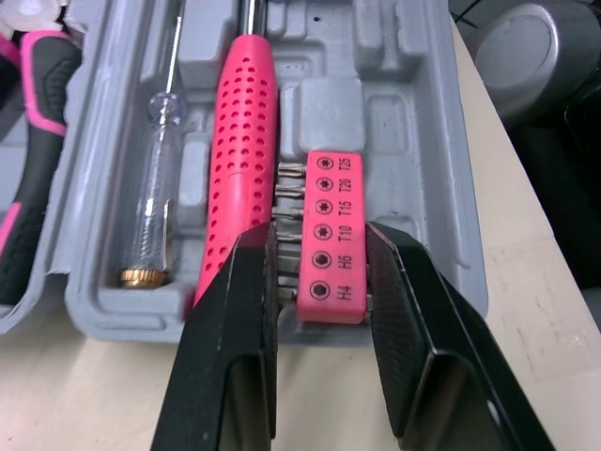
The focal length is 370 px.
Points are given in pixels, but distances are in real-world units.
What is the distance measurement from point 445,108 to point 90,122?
0.118 m

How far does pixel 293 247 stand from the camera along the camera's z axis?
4.28 inches

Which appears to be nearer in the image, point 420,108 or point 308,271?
point 308,271

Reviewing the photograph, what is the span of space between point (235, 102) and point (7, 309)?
3.74 inches

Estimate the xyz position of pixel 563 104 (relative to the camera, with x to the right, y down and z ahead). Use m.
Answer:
(0.208, -0.095, 0.284)

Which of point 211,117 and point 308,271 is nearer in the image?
point 308,271

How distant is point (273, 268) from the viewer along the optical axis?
0.291 ft

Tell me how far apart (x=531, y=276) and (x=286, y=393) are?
0.322 feet

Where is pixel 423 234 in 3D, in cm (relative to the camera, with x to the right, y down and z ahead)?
(4.3, 0.3, 12.7)

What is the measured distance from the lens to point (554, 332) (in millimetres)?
127

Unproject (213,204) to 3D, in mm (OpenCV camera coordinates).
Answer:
(-28, -7, 117)

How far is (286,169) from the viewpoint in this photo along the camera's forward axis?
0.401ft

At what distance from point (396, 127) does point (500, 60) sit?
237mm

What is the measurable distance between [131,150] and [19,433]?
4.20 inches

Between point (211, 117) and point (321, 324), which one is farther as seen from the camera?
point (211, 117)

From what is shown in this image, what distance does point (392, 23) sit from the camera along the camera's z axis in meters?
0.136

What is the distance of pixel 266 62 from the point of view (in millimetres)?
129

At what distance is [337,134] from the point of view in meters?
0.118

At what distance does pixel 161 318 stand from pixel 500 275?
118 millimetres

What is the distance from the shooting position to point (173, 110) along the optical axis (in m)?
0.131

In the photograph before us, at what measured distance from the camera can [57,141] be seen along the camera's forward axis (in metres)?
0.122
